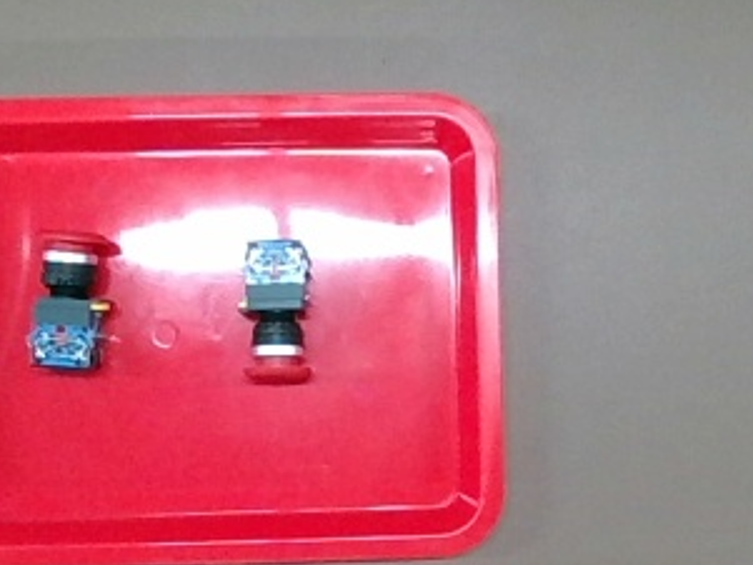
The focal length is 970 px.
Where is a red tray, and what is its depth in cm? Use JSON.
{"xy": [141, 461], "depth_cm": 57.3}
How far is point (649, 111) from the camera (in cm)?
57.8
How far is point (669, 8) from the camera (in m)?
0.58
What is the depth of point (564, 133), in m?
0.58
